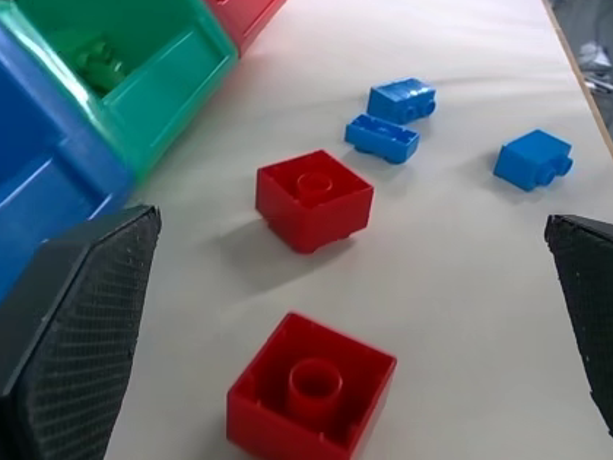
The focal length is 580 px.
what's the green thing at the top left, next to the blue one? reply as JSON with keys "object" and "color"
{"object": "bin", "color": "green"}

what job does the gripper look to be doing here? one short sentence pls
It looks like it's picking up toy bricks, probably to sort them into the bins by colour.

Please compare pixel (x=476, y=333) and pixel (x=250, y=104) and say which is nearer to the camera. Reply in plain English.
I'd say pixel (x=476, y=333).

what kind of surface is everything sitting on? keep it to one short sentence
Everything is on a plain, whitish tabletop.

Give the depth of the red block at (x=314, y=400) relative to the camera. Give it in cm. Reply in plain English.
The depth is 14.0 cm.

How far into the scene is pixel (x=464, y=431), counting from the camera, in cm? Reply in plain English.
About 16.1 cm from the camera.

